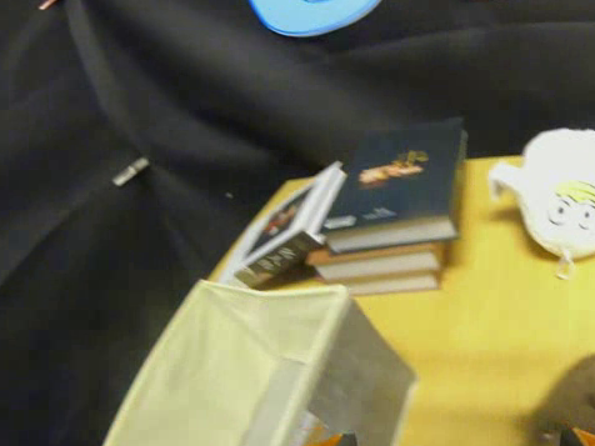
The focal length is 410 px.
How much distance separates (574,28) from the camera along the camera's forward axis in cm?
51.1

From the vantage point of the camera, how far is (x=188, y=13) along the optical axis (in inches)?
33.40

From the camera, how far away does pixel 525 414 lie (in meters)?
0.29

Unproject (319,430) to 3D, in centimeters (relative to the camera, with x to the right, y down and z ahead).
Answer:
(0.4, 16.7, 26.2)

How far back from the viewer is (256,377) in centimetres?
49.2

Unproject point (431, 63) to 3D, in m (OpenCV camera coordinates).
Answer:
(0.220, -0.351, 0.692)

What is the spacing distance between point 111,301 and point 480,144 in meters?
1.02

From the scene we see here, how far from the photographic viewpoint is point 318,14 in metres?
0.73

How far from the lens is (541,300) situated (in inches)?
15.12

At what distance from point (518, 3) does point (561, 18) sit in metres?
0.08

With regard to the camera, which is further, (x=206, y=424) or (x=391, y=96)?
(x=391, y=96)

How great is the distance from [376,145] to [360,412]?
0.48 meters

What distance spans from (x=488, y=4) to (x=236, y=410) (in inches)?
31.50

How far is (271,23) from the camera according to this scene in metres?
0.78

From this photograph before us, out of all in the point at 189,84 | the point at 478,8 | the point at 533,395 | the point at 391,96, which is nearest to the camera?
the point at 533,395

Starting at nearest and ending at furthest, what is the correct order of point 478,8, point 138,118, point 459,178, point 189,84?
1. point 459,178
2. point 478,8
3. point 189,84
4. point 138,118

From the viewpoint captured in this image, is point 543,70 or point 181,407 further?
point 543,70

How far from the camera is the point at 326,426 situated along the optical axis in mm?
269

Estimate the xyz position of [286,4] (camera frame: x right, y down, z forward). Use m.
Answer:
(-0.073, -0.509, 0.740)

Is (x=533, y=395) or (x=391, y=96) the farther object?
(x=391, y=96)

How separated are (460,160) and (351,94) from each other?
380mm

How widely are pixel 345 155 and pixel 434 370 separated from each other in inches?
25.12

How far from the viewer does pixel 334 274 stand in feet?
1.73
